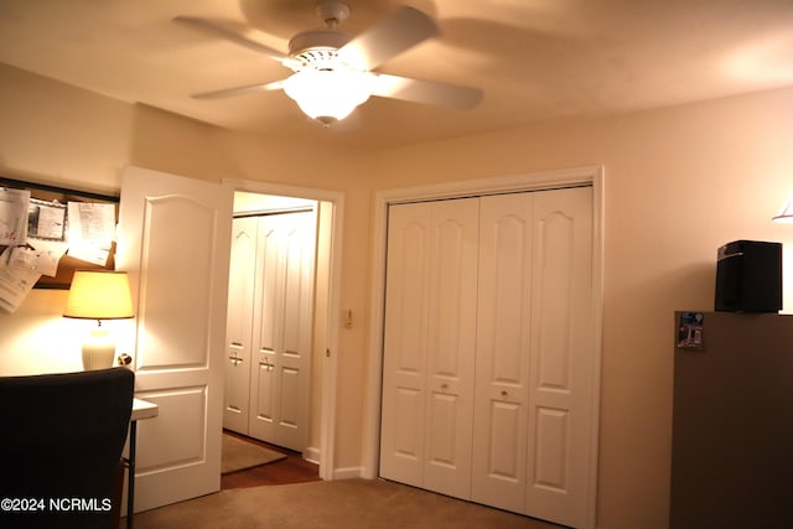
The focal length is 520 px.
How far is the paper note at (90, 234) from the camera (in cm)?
293.8
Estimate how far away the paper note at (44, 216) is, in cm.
275.6
